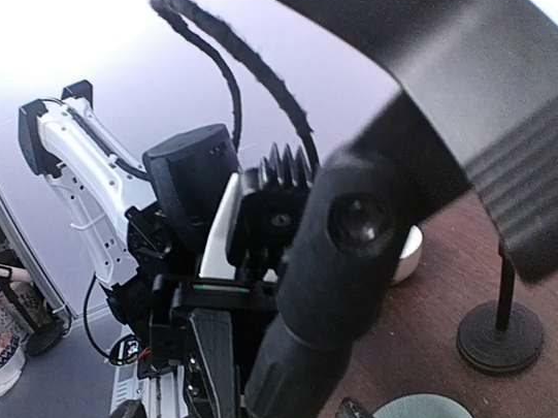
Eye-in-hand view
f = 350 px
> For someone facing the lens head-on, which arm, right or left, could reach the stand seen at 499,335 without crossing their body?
Left
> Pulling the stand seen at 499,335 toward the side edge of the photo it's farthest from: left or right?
Left
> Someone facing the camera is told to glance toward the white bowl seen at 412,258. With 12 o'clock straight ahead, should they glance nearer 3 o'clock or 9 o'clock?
9 o'clock
